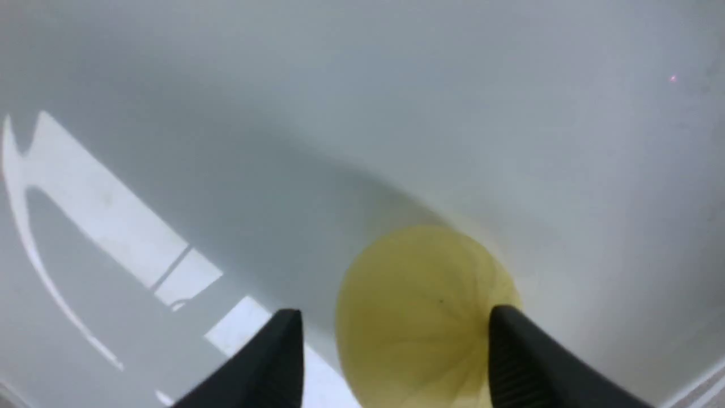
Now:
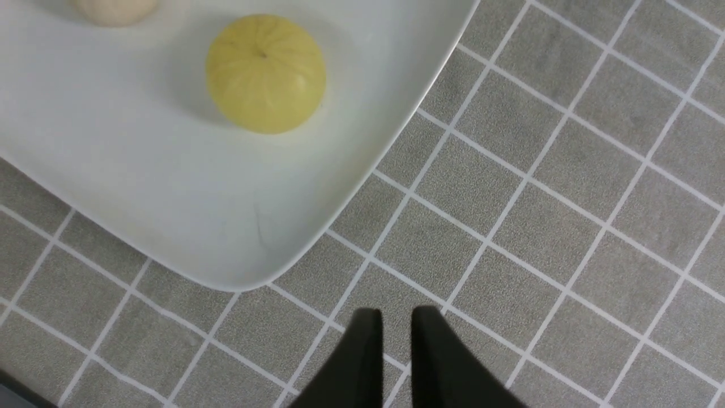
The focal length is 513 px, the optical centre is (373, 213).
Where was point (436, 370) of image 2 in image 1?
on the gripper
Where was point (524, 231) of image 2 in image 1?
out of view
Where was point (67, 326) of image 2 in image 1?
out of view
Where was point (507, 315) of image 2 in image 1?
out of view
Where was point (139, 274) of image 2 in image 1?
out of view
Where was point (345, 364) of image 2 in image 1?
on the gripper
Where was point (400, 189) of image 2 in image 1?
out of view
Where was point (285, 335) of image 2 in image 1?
out of view
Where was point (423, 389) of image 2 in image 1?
on the gripper
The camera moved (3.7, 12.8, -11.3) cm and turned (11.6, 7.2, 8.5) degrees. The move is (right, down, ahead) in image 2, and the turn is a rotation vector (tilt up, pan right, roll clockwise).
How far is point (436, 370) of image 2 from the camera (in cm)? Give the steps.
In image 1: it moves with the camera, so can't triangulate
Depth ≈ 8.9 cm
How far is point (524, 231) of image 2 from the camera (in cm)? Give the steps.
In image 1: out of view, so can't triangulate
Depth ≈ 27.5 cm
